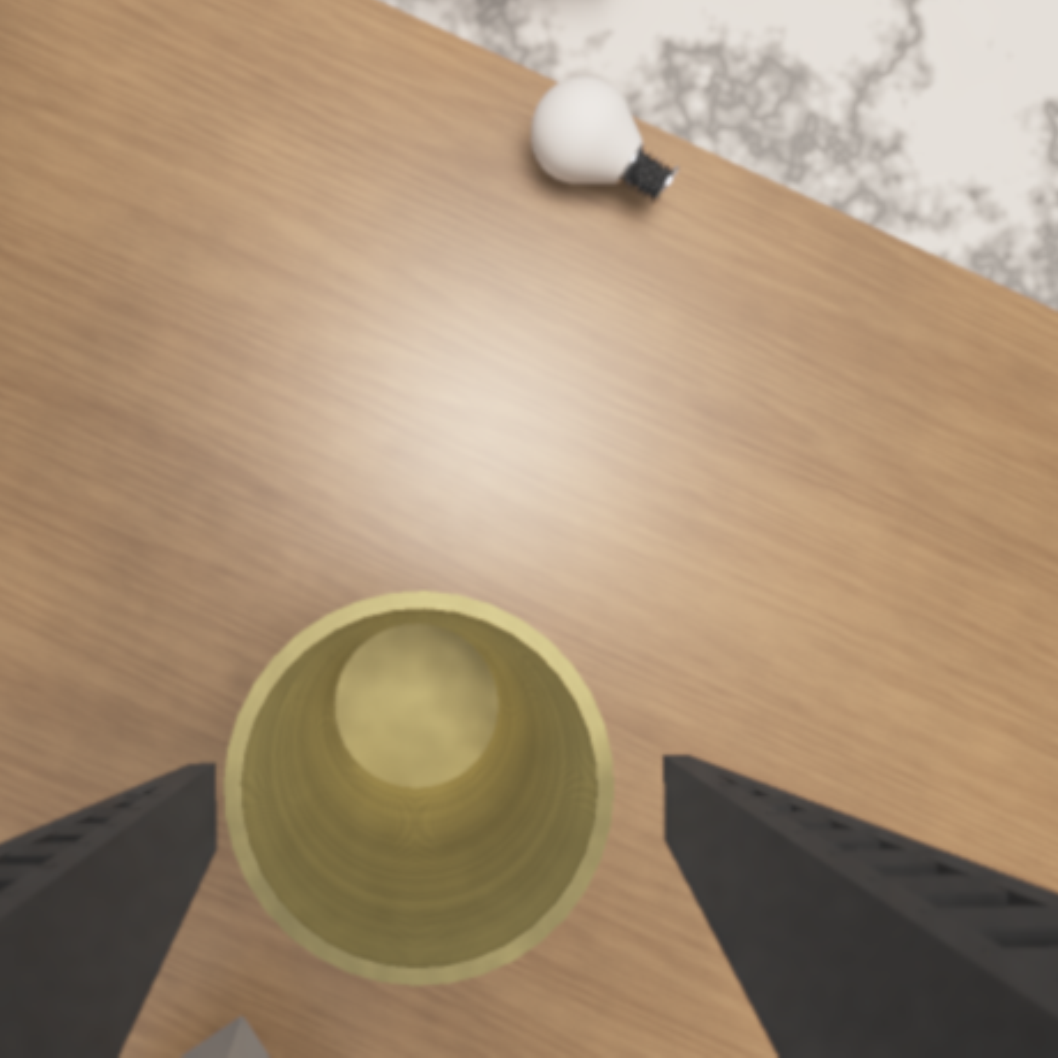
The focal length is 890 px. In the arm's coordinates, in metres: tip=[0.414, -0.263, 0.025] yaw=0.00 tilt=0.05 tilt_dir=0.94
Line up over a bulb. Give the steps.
Bulb: at (594, 139)
Where the gripper would land: (427, 690)
Offset right in the picture ≈ 0.046 m
Offset up in the picture ≈ 0.141 m
Picture right, in the arm's axes = (cos(yaw), sin(yaw)) = (cos(0.00), sin(0.00)) = (1.000, 0.000)
Picture up, in the arm's axes = (-sin(yaw), cos(yaw)) = (0.000, 1.000)
Move = offset right × picture right + offset up × picture up = 0.046 × (1.000, 0.000) + 0.141 × (0.000, 1.000) = (0.046, 0.141) m
New position = tip + move = (0.414, -0.263) + (0.046, 0.141) = (0.460, -0.122) m
Length of the move = √(0.046² + 0.141²) = 0.148 m
Already lined up (within 0.02 m)? 0.148 ≥ 0.02, so no
